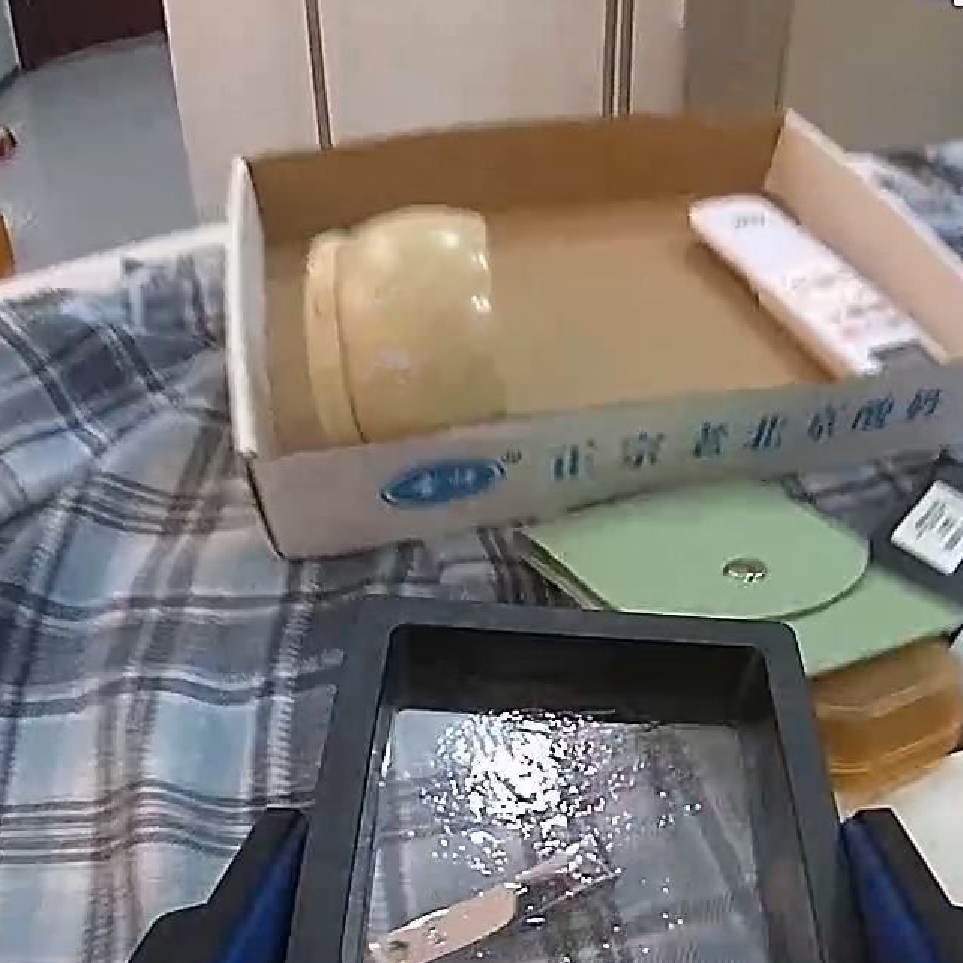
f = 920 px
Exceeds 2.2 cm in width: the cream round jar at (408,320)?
Yes
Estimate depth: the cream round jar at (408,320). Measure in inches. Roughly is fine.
8 in
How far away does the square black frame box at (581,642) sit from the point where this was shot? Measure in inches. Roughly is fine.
5 in
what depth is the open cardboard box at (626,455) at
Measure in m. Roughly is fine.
0.24 m
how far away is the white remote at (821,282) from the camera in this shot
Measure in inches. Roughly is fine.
13 in
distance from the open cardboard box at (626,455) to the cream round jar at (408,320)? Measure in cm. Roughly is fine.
7 cm
